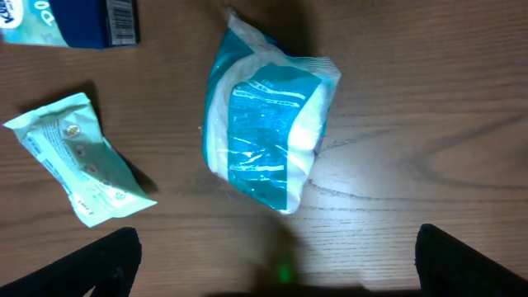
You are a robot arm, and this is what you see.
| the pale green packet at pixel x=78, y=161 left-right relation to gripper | left |
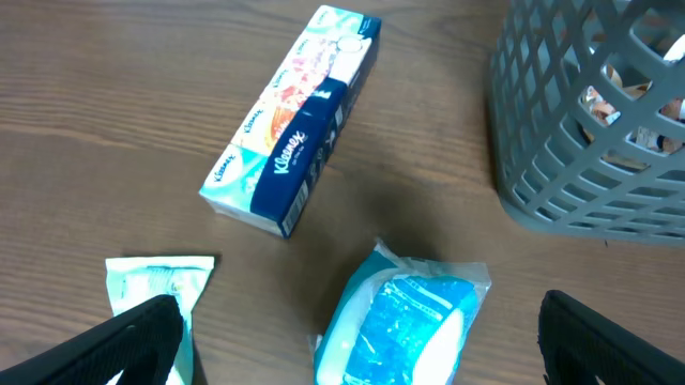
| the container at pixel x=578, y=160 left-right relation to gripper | right |
